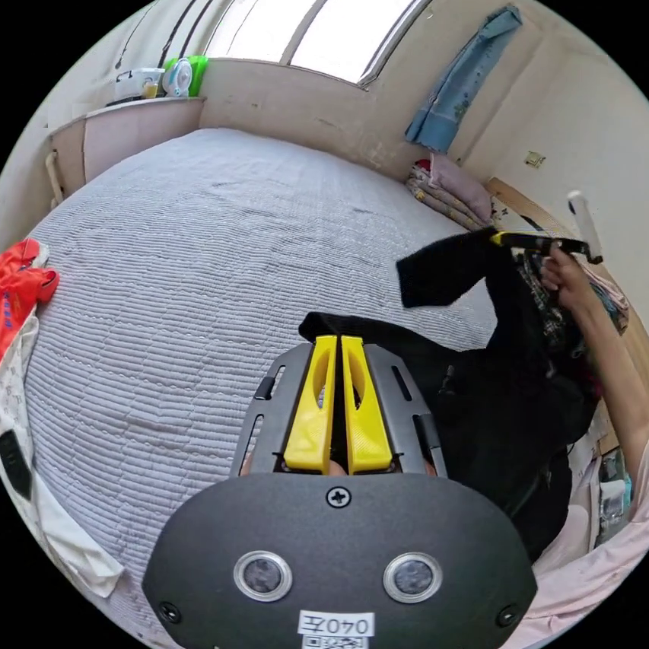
Of the point at [326, 308] and the point at [374, 437], the lower depth value goes to the point at [374, 437].
The picture puts the point at [329, 250] at a depth of 39.4 cm.
Measured in 3D, the distance from the point at [263, 175] to the point at [214, 424] is 64.7 cm.
From the lens, the point at [302, 265] is about 34.4 cm away.
The point at [512, 211] has a depth from the camera of 107.5 cm.
